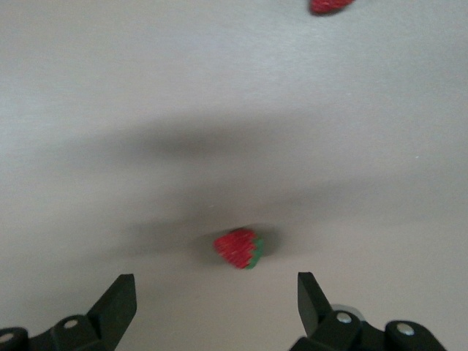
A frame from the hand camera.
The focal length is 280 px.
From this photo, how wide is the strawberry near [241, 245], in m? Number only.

0.032

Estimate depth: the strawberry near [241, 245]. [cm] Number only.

22.3

